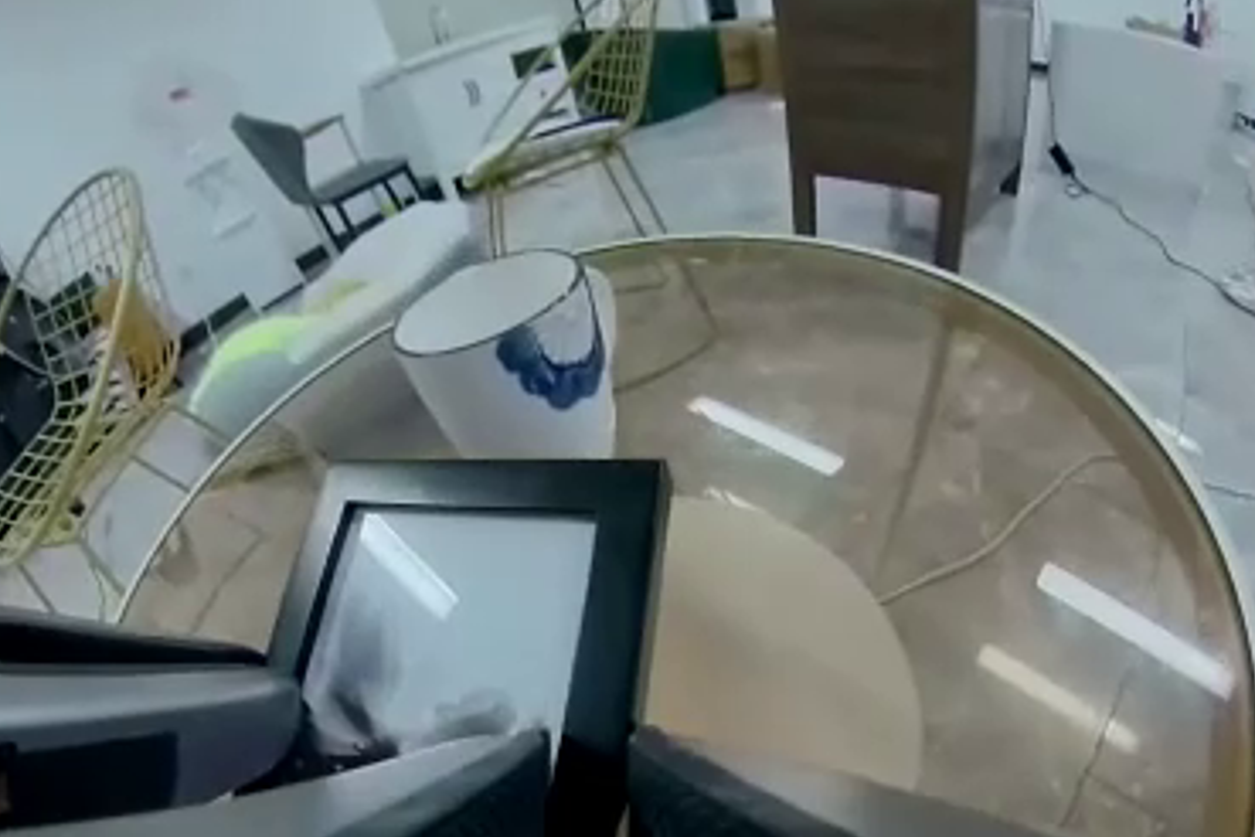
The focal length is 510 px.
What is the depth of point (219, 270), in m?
2.14
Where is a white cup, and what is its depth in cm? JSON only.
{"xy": [505, 352], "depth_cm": 15.8}
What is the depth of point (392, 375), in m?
0.43
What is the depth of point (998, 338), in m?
0.26
